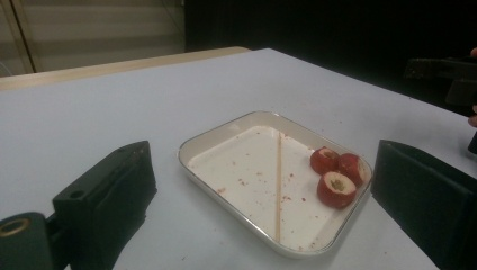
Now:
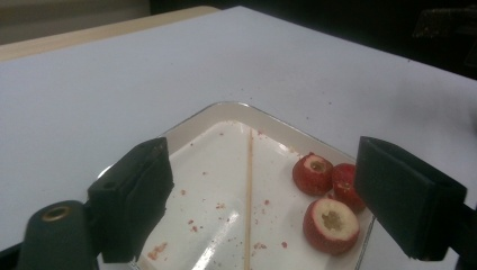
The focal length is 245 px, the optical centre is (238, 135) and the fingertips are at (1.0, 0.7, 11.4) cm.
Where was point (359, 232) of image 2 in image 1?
[355, 193]
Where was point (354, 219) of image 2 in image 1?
[353, 185]
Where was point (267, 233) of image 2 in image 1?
[291, 191]
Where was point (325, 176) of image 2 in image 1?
[334, 160]
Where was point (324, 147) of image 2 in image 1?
[335, 146]
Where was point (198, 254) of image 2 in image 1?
[246, 197]
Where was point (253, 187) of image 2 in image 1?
[282, 165]
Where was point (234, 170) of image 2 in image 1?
[268, 155]
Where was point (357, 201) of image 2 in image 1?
[356, 177]
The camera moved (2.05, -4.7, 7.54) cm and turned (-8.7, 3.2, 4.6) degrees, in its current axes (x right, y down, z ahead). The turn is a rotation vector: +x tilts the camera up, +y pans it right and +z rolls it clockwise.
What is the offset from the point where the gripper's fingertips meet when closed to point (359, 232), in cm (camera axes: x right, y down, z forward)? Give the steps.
In image 1: (355, 193)
Lens distortion: small
Corrected for the turn = (355, 193) rotated by (8.7, -3.2, -4.6) degrees = (339, 145)
Parallax in y = 145 - 232 = -87 px
Pixels from centre = 145 - 135 = 10 px
Depth = (focal length * move down - pixels from centre * move ahead) / parallax = (245 * (-4.7) - 10 * 7.54) / (-87) = (-1151.5 - 75.4) / (-87) = -1226.9 / (-87) = 14.1 cm
Right of the camera = (x - centre x) * depth / focal length = (359 - 238) * 14.1 / 245 = 7.0 cm
Down from the camera = (y - centre y) * depth / focal length = (232 - 135) * 14.1 / 245 = 5.6 cm
Offset = (right, down, depth) - fingertips = (7.0, 5.6, 14.1) - (1.0, 0.7, 11.4) = (6.0, 4.9, 2.7) cm
Between the fingers? no
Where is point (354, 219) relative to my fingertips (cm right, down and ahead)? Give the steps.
In image 1: (353, 185)
Lens distortion: small
Corrected for the turn = (353, 185) rotated by (8.7, -3.2, -4.6) degrees = (337, 138)
Parallax in y = 138 - 219 = -81 px
Pixels from centre = 138 - 135 = 3 px
Depth = (focal length * move down - pixels from centre * move ahead) / parallax = (245 * (-4.7) - 3 * 7.54) / (-81) = (-1151.5 - 22.62) / (-81) = -1174.12 / (-81) = 14.5 cm
Right of the camera = (x - centre x) * depth / focal length = (354 - 238) * 14.5 / 245 = 6.9 cm
Down from the camera = (y - centre y) * depth / focal length = (219 - 135) * 14.5 / 245 = 5.0 cm
Offset = (right, down, depth) - fingertips = (6.9, 5.0, 14.5) - (1.0, 0.7, 11.4) = (5.9, 4.3, 3.1) cm
Between the fingers? no
